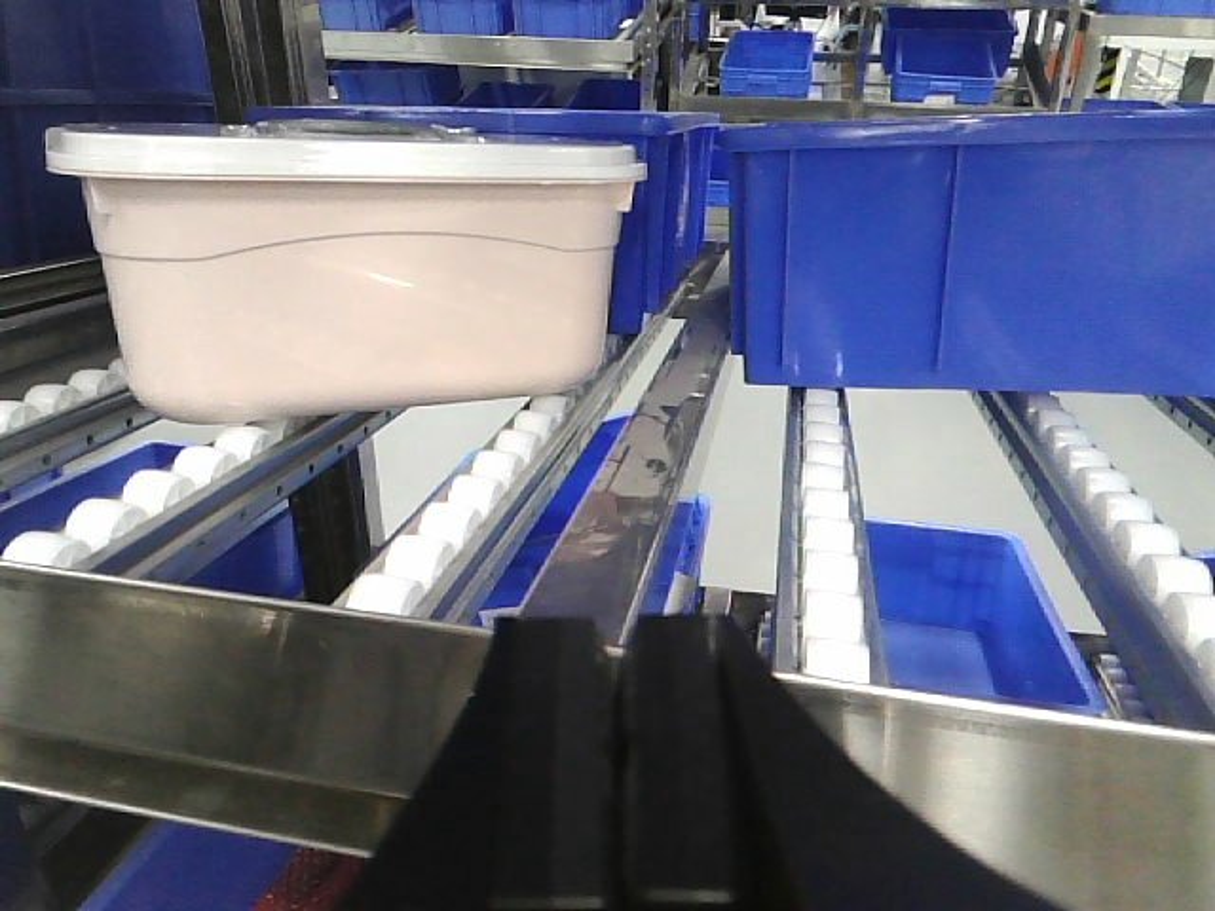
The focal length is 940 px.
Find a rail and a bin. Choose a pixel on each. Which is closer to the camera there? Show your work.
Rail: pixel (230, 686), depth ~ 31.4 cm
Bin: pixel (363, 266), depth ~ 49.1 cm
Comparison: 31.4 < 49.1
Answer: rail
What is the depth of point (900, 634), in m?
1.335
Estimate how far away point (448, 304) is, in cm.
52.2
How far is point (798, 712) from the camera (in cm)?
9.4
